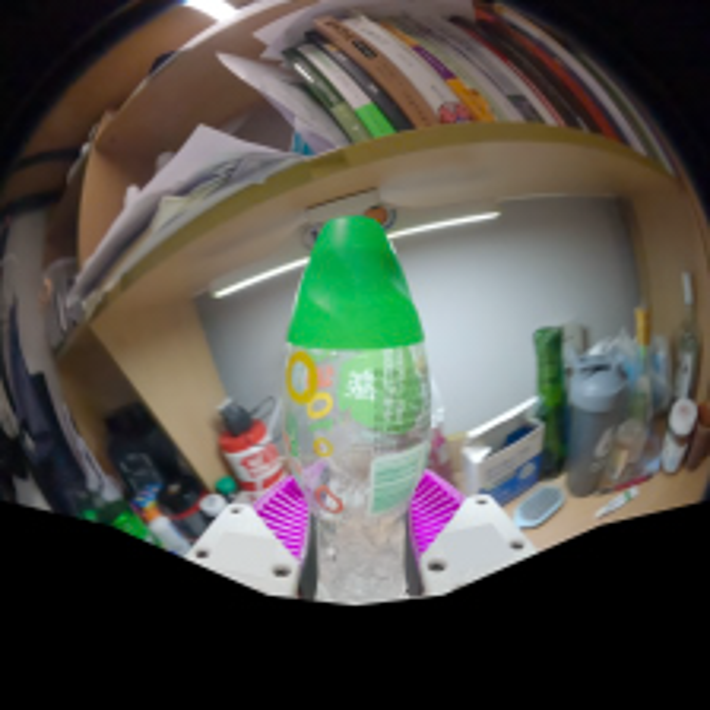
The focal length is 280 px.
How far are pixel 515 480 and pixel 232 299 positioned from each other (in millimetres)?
680

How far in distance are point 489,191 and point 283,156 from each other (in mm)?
288

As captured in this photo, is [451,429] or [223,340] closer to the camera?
[451,429]

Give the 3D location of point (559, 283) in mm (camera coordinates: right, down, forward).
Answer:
(430, -148, 452)

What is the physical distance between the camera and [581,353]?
1.482 feet

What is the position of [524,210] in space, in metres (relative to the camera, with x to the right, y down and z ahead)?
(0.351, -0.296, 0.436)

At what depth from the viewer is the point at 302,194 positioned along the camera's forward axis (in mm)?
183

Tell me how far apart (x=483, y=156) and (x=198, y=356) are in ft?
1.79

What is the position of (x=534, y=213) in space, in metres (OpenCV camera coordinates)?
(0.374, -0.292, 0.432)

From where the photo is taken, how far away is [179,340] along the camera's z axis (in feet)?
1.44

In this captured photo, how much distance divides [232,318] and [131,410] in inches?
13.46

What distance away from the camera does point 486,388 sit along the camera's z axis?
21.29 inches

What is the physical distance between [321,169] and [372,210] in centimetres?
7.0

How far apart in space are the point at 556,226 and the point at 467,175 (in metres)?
0.40

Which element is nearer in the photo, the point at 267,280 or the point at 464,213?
the point at 464,213

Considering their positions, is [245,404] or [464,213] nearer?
[464,213]

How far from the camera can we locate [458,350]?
53.5 cm

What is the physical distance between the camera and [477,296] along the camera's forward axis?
503 millimetres

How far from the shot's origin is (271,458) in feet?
1.53

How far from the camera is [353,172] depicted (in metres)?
0.17

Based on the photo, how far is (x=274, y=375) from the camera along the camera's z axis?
634mm

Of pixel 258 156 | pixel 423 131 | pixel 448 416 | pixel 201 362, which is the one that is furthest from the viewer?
pixel 448 416

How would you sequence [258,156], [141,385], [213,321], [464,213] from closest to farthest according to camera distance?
[258,156] → [464,213] → [141,385] → [213,321]
